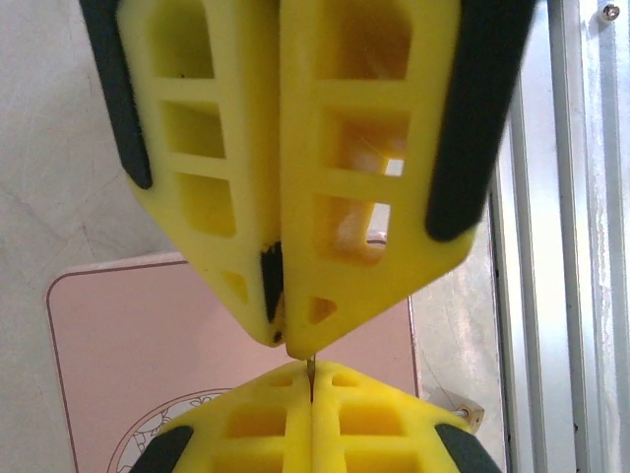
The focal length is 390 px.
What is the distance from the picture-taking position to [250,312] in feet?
0.222

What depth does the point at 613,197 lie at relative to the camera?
0.255m

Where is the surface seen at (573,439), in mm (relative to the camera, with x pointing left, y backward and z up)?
(-188, -272, -144)

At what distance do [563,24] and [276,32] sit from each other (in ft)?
0.920

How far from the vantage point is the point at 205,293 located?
18.3 cm

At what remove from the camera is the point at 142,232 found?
26.9 centimetres

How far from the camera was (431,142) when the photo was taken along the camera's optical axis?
44 mm

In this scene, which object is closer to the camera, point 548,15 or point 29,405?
point 548,15

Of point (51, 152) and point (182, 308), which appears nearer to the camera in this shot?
point (182, 308)

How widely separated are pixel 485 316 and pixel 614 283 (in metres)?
0.089

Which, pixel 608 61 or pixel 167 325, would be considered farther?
pixel 608 61

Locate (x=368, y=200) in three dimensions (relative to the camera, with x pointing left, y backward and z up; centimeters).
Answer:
(-0.8, -5.1, 0.5)

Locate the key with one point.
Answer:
(310, 369)

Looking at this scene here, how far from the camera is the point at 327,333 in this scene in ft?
0.208

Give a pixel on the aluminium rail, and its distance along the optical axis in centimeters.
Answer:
(571, 246), 25.9 centimeters

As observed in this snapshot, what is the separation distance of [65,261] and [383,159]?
276 mm

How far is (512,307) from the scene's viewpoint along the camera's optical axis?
263mm

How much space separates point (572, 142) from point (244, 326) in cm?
27.2

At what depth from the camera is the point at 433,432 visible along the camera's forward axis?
0.061 meters
